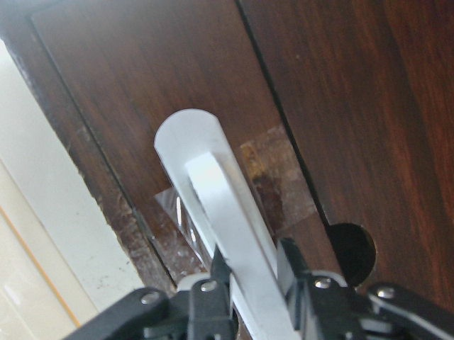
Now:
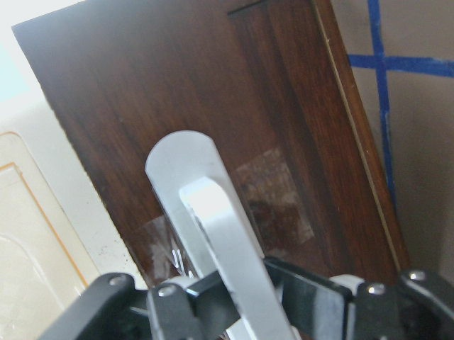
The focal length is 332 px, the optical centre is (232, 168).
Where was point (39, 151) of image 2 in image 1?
[2, 137]
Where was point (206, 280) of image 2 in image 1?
moved
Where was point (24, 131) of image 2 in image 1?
out of view
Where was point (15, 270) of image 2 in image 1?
out of view
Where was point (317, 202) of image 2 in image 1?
[421, 212]
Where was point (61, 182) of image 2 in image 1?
[37, 183]
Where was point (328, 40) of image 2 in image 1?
out of view
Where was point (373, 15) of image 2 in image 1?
out of view
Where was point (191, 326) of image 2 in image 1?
on the gripper
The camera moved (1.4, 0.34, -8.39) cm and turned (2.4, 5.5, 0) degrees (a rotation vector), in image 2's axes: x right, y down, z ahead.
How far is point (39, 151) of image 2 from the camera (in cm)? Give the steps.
In image 1: (2, 137)
Lens distortion: small
Corrected for the turn = (2, 137) rotated by (-2.4, -5.5, 0) degrees = (-48, 149)
Shift in x = -48 - 39 = -87 px
Pixels from centre = -48 - 232 = -280 px
Depth = (focal length * move right - pixels from centre * move ahead) / shift = (332 * 1.4 - (-280) * (-8.39)) / (-87) = (464.8 - 2349.2) / (-87) = -1884.4 / (-87) = 21.7 cm
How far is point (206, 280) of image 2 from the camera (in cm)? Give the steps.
In image 1: it moved, so can't triangulate
Depth by eye ~ 12.2 cm
